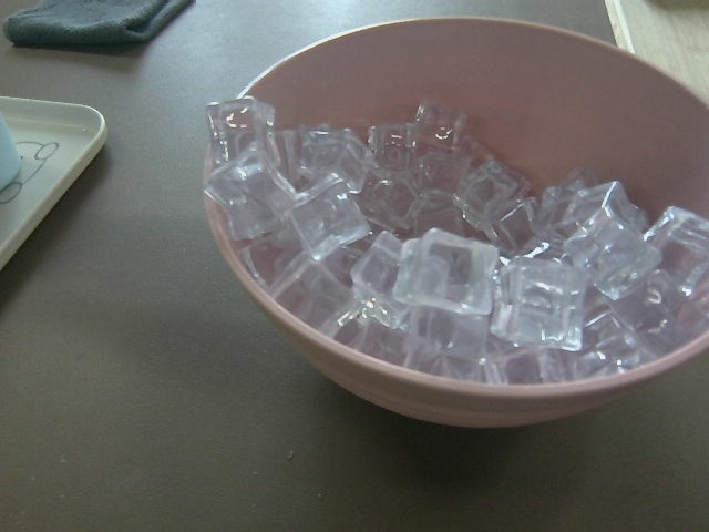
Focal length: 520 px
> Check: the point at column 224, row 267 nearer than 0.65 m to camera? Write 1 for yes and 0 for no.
1
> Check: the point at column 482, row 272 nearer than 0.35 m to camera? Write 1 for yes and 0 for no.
1
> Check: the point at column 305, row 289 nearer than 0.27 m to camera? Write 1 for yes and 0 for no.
1
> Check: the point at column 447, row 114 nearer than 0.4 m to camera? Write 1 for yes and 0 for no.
1
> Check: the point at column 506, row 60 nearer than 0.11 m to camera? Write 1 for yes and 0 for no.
0
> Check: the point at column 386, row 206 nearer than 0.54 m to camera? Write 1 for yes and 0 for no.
1
